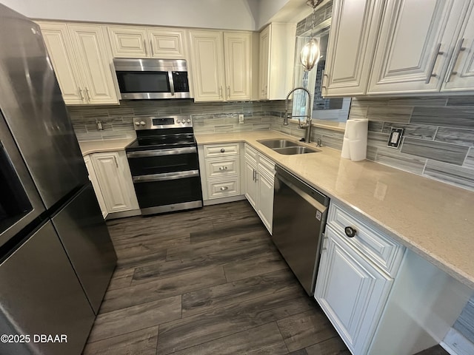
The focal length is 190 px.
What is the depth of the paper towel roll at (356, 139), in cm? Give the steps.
Edges: (357, 118), (353, 161)
Actual size ≈ 32.1 cm
Size in the image = √((357 - 353)² + (161 - 118)²) = 43 px
Distance = focal length · actual size / size in the image = 190 · 32.1 / 43 = 141.8 cm
